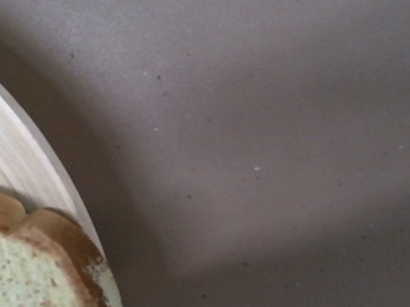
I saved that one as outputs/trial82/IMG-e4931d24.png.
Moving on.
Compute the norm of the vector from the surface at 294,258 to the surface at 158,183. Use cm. 6
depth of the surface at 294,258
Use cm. 20
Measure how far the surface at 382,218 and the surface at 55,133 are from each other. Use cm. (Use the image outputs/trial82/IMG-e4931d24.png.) 13
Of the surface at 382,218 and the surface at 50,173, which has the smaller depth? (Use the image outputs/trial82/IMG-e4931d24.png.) surface at 50,173
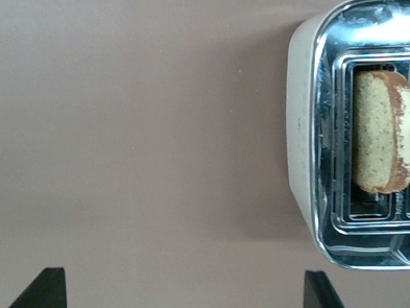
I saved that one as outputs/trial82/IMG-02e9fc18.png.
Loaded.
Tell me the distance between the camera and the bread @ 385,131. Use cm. 33
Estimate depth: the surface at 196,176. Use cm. 55
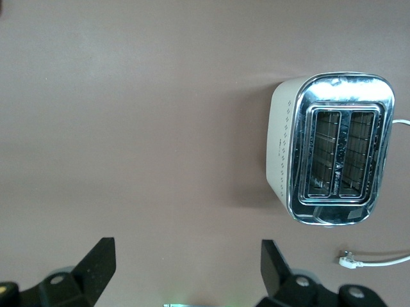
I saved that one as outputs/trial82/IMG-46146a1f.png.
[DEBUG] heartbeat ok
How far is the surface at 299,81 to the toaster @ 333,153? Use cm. 13
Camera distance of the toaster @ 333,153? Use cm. 40
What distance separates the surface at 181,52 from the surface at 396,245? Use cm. 71
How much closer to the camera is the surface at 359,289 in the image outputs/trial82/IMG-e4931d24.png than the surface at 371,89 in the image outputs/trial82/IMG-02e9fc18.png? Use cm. 14
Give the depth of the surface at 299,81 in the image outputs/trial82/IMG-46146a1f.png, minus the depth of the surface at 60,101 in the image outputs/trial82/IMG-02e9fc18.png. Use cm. -13
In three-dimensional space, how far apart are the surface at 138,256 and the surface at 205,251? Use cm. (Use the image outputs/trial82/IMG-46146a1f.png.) 17
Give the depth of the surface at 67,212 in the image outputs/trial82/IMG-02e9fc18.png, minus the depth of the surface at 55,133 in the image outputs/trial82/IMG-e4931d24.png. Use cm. 38
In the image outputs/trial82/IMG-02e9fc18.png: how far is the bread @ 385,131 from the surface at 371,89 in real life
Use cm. 4
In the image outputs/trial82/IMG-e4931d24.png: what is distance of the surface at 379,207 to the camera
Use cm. 19
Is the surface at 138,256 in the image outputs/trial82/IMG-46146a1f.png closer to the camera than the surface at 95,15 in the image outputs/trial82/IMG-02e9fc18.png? nope
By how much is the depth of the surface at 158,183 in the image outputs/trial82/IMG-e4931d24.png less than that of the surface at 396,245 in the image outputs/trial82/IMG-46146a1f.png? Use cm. 43
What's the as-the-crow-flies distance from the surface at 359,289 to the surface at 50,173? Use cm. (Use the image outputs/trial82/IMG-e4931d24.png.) 13
